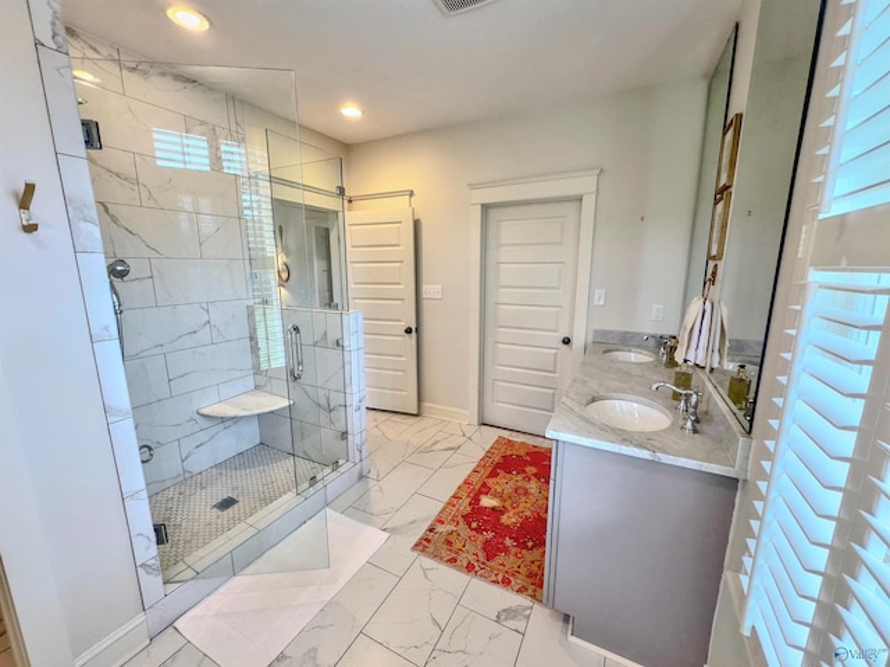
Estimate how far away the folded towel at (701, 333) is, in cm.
155.1
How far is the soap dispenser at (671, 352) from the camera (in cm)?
219.3
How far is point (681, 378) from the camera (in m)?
1.72
